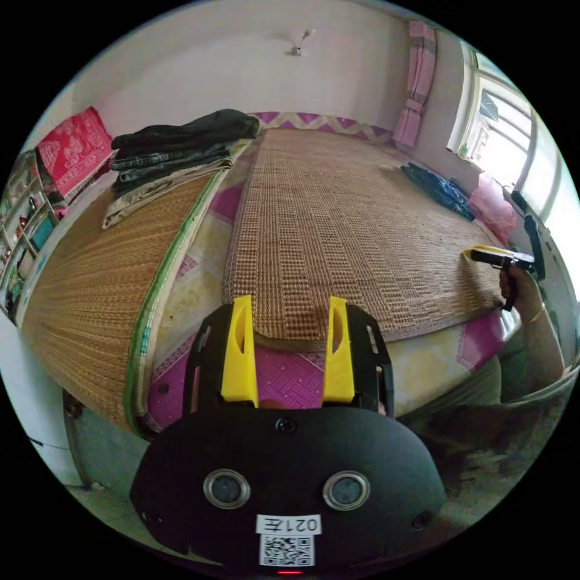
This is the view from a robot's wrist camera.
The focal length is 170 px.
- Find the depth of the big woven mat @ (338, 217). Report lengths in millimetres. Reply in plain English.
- Close to 329 mm.
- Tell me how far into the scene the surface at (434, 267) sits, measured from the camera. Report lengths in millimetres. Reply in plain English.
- It's 278 mm away.
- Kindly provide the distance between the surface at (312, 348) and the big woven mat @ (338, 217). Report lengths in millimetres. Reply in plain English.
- The distance is about 273 mm.
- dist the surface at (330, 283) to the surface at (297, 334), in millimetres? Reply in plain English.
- Approximately 88 mm.
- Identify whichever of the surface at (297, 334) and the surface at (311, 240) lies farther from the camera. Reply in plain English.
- The surface at (311, 240) is farther.
